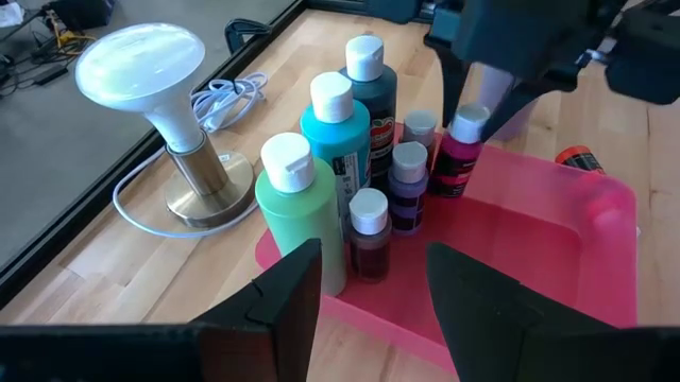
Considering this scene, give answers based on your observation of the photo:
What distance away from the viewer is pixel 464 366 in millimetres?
80

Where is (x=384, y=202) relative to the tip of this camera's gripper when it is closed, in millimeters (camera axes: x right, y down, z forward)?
(18, -14, 129)

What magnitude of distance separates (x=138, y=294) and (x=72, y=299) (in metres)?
0.064

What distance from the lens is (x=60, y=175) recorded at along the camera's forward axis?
166.8 centimetres

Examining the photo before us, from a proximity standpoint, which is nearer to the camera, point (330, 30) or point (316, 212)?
point (316, 212)

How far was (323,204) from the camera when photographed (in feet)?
0.655

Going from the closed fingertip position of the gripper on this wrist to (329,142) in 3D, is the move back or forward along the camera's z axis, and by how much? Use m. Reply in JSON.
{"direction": "forward", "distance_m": 0.117}

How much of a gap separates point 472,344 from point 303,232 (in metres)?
0.141

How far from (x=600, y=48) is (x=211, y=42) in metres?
2.556

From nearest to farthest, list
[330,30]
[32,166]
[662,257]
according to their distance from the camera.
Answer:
[662,257]
[330,30]
[32,166]

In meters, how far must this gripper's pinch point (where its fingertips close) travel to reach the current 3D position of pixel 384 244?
0.158

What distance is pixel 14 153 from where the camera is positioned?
1.789 metres

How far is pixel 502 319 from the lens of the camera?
0.064 m

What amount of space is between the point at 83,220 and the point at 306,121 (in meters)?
0.302

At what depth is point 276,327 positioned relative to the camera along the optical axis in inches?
2.40

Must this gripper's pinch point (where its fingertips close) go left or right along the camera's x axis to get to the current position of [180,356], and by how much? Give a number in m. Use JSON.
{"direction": "left", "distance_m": 0.027}

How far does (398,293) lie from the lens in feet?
0.987

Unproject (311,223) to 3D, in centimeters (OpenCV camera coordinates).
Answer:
(-1.8, 1.7, 20.2)

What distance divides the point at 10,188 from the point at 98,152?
1.336ft

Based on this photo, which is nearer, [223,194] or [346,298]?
[346,298]

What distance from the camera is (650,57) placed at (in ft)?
0.578

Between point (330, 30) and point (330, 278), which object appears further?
point (330, 30)

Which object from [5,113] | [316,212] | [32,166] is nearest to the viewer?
[316,212]

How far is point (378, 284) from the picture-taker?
0.307m

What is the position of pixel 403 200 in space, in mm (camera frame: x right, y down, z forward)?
(50, 5, 285)

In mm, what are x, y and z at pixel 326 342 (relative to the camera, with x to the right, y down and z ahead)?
(-13, 122, 281)

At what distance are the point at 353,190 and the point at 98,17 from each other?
10.618 feet
